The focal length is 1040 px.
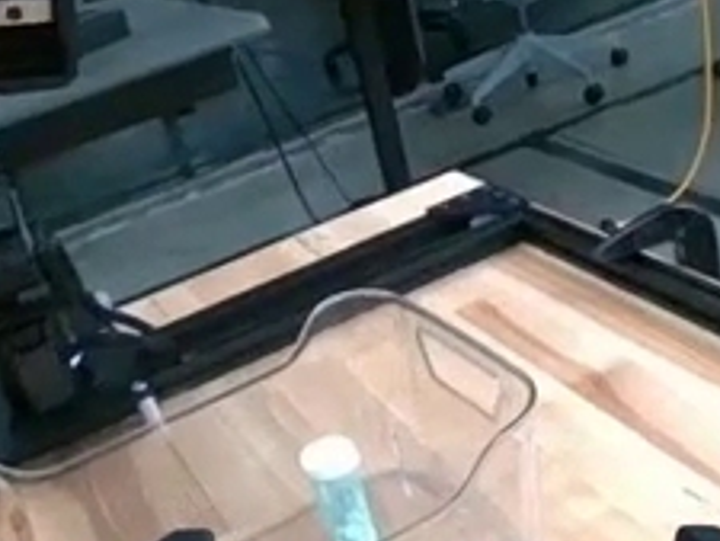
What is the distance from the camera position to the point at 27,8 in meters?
0.406

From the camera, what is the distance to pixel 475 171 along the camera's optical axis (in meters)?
3.479

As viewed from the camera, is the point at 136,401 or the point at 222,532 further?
the point at 136,401

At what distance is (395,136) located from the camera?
3084mm

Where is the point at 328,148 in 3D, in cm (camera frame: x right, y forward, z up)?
(-11.7, 385.6, 43.1)

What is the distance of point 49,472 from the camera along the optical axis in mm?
655

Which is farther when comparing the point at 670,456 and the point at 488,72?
the point at 488,72

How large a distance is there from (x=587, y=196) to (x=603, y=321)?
2.480 metres

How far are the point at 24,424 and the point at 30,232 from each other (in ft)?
0.420

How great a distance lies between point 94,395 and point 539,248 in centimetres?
34.3

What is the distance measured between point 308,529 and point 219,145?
3.415 meters

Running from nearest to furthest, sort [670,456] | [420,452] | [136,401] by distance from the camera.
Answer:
1. [670,456]
2. [420,452]
3. [136,401]

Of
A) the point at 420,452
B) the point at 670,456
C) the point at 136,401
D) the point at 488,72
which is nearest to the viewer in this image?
the point at 670,456

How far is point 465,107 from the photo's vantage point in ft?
12.537

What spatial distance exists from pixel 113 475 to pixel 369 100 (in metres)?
2.459

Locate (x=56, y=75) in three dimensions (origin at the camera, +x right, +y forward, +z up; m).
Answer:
(-0.120, 0.421, 0.076)

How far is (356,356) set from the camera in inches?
26.64

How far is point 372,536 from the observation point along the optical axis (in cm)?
49.3

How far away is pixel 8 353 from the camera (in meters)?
0.664

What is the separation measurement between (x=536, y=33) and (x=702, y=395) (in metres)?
3.587

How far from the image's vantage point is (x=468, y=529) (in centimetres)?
41.7

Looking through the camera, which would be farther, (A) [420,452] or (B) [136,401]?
(B) [136,401]

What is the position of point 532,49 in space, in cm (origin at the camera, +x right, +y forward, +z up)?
(61.7, 382.8, 77.7)
